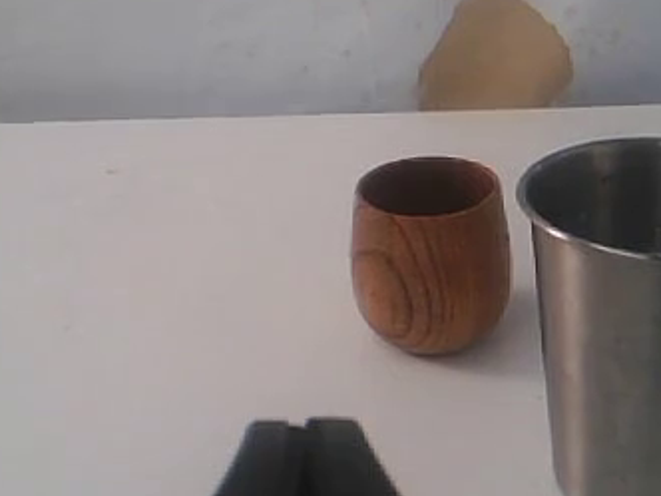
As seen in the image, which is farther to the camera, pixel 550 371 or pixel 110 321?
pixel 110 321

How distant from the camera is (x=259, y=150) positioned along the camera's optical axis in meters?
0.68

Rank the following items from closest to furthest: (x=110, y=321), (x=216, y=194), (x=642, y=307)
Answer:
(x=642, y=307)
(x=110, y=321)
(x=216, y=194)

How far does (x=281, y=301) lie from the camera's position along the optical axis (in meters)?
0.50

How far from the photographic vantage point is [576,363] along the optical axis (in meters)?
0.32

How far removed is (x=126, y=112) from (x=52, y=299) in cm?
30.2

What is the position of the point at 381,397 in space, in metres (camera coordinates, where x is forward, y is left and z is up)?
(0.427, -0.022, -0.064)

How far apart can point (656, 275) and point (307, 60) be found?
1.635 feet

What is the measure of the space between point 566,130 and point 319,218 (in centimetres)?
20.8

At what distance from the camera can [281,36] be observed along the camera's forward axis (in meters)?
0.74

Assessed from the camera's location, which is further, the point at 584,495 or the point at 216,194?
the point at 216,194

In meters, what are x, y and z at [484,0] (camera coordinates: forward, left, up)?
(0.712, -0.112, 0.179)

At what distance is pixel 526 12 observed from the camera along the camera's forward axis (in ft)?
2.35

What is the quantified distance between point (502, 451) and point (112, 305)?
217 millimetres

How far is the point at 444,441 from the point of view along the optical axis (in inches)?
15.79

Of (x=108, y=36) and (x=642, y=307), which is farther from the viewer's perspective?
(x=108, y=36)

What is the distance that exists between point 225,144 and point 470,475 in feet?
1.21

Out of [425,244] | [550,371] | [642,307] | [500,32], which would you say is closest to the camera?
[642,307]

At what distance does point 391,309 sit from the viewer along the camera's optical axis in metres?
0.42

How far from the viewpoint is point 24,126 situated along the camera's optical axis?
2.439 ft

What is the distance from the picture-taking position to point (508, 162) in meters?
0.64

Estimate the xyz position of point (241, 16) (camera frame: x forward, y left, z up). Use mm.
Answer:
(731, 67, 174)

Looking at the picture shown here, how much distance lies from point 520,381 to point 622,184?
4.52 inches
